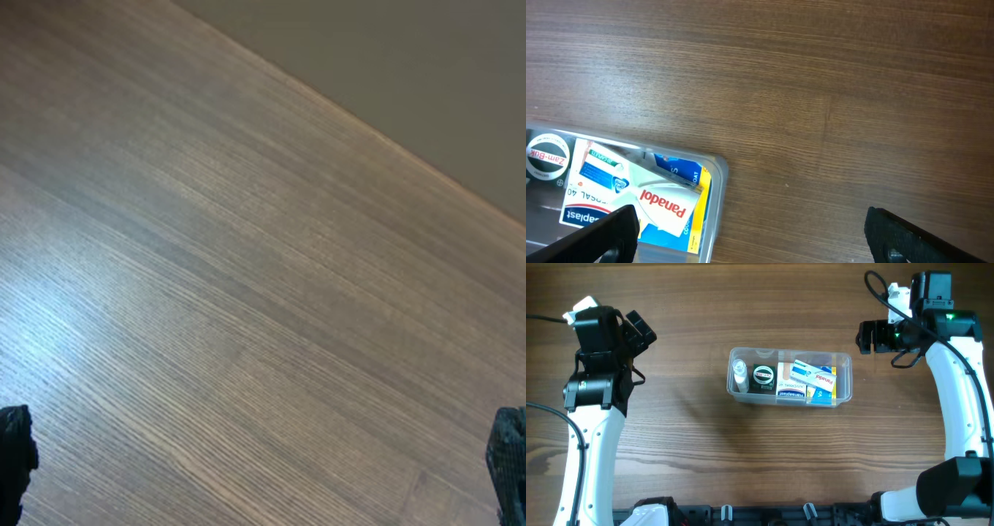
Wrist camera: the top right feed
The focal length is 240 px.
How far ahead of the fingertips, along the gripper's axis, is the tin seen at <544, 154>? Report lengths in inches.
About 6.6 in, forward only.
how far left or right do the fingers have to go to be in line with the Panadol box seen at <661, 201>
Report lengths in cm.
From here, 9.7 cm left.
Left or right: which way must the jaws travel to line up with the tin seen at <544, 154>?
I'd say left.
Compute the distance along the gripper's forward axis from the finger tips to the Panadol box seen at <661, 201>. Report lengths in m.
Estimated 0.114 m.
